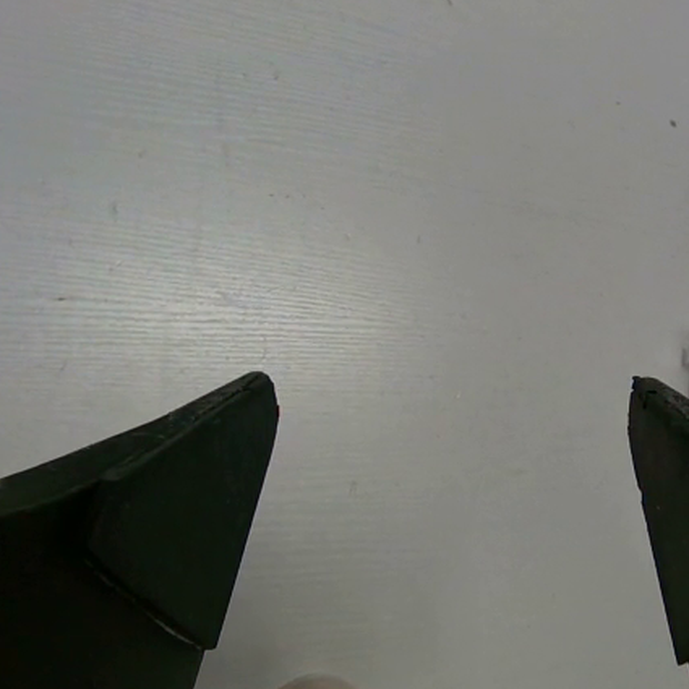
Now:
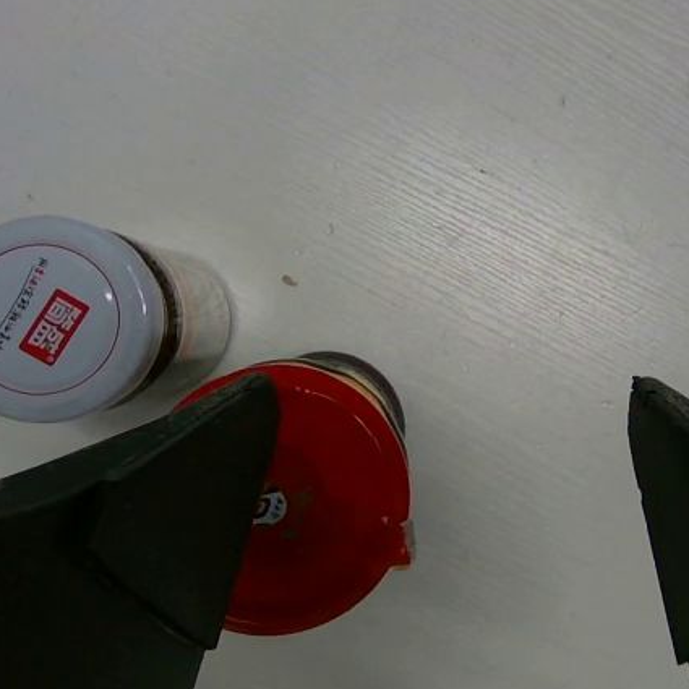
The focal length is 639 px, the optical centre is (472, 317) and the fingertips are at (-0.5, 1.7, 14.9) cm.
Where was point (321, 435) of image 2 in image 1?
out of view
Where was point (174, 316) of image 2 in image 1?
out of view
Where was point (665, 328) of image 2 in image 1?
[294, 359]
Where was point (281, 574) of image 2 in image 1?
out of view
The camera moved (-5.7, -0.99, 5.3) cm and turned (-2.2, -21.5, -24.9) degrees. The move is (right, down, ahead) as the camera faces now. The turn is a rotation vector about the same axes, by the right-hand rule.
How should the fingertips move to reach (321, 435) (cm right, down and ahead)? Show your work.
Same point in image 1: out of view, so can't triangulate
Depth ≈ 15.2 cm
Right of the camera = (x − centre x) × depth ÷ focal length = (321 − 472) × 15.2 ÷ 639 = -3.6 cm
Down from the camera = (y − centre y) × depth ÷ focal length = (435 − 317) × 15.2 ÷ 639 = 2.8 cm
From the fingertips = (right, down, depth) − fingertips = (-3.6, 2.8, 15.2) − (-0.5, 1.7, 14.9) = (-3.1, 1.1, 0.3) cm
Would the fingertips close on that exact spot? maybe
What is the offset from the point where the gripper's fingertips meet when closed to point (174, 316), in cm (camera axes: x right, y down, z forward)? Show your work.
Same point in image 1: out of view, so can't triangulate
Depth ≈ 20.6 cm
Right of the camera = (x − centre x) × depth ÷ focal length = (174 − 472) × 20.6 ÷ 639 = -9.6 cm
Down from the camera = (y − centre y) × depth ÷ focal length = (316 − 317) × 20.6 ÷ 639 = 0.0 cm
From the fingertips = (right, down, depth) − fingertips = (-9.6, 0.0, 20.6) − (-0.5, 1.7, 14.9) = (-9.1, -1.7, 5.7) cm
Would the fingertips close on that exact spot? no
